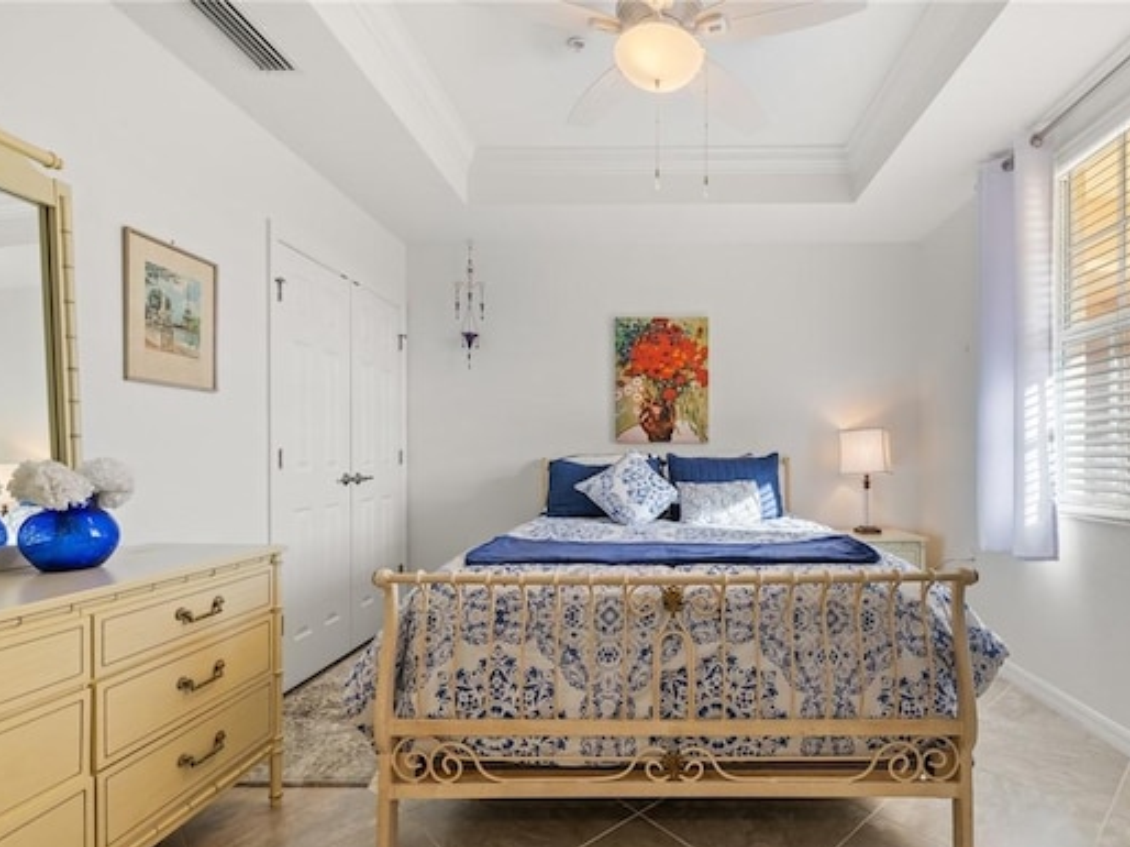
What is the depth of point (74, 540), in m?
1.467
